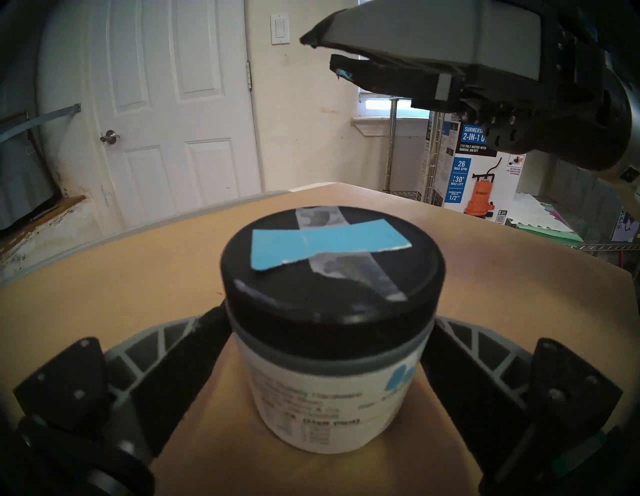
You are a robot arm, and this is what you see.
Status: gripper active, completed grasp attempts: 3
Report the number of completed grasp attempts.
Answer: The gripper has completed 3 grasp attempts.
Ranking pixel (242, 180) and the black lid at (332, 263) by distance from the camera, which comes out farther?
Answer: pixel (242, 180)
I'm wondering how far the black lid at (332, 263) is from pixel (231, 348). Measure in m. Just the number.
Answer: 0.102
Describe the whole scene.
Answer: A white container with a black top, with clear tape and a blue strip stuck on it, sits between two dark gripper fingers on a tan surface. Another dark robotic gripper reaches in from the upper right. Behind them are a white door, a window and a shelf holding a box with an orange pump pictured on it.
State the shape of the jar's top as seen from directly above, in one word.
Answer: Round
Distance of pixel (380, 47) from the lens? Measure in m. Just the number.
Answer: 0.076
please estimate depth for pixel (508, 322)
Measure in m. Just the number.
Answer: 0.148
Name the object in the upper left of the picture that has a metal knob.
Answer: A white paneled door
